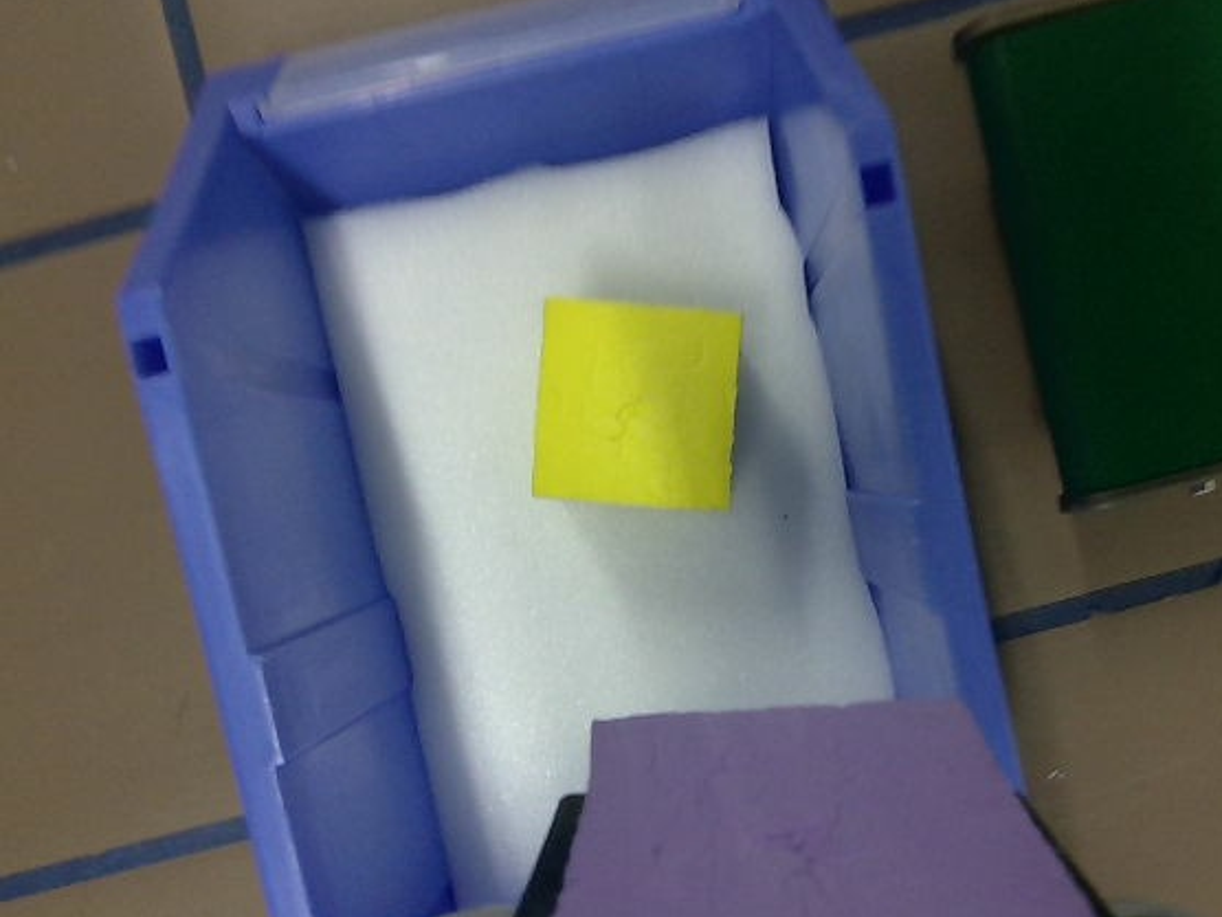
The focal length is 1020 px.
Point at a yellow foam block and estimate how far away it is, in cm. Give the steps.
Location: (638, 392)
Edge pixels: (630, 505), (644, 307)
Span in the image = √((644 − 630)² + (505 − 307)²) = 198 px
True span ≈ 6.1 cm
Depth = focal length × true span / span in the image = 1020 × 6.1 / 198 = 31.4 cm
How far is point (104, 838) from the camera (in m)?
0.400
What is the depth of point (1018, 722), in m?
0.398
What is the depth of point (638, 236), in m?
0.368
